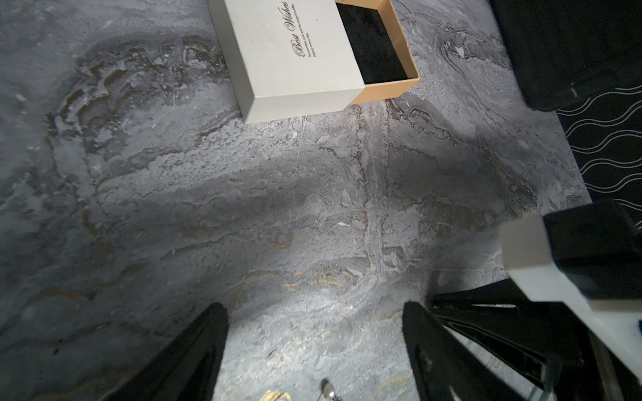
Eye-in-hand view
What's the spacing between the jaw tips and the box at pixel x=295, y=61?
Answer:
Roughly 14.4 cm
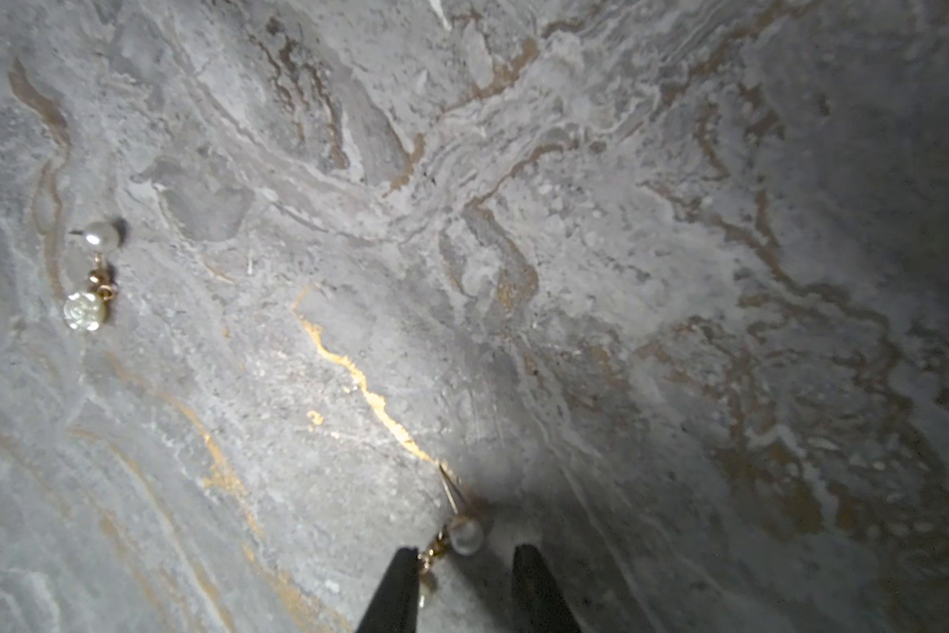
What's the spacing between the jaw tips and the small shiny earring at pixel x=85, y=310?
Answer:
Roughly 12.4 cm
